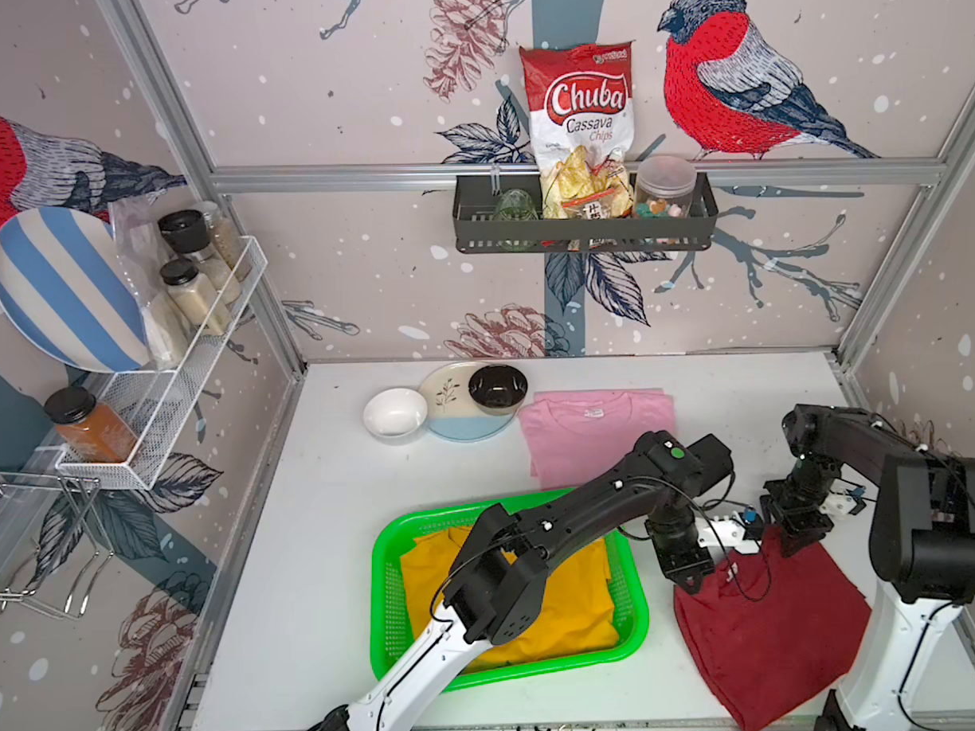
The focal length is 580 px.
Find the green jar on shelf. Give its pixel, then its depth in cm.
(516, 202), 92.0 cm
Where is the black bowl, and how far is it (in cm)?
(498, 388), 114.6 cm
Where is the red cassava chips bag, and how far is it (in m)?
(581, 117), 0.808 m
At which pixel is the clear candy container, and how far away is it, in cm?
(667, 183), 83.2 cm
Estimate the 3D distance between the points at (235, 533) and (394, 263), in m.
0.57
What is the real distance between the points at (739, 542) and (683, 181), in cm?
51.2
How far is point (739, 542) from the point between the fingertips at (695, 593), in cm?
11.5
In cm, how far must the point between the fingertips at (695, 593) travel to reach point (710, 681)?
11.8
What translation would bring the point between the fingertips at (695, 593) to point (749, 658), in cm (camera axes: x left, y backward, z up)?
-7.7, 0.5, -9.2
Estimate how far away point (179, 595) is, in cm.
89.2
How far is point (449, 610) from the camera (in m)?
0.62
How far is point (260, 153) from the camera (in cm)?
93.6
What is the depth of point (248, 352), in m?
1.11
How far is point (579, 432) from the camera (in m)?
1.10
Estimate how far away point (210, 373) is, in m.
0.78
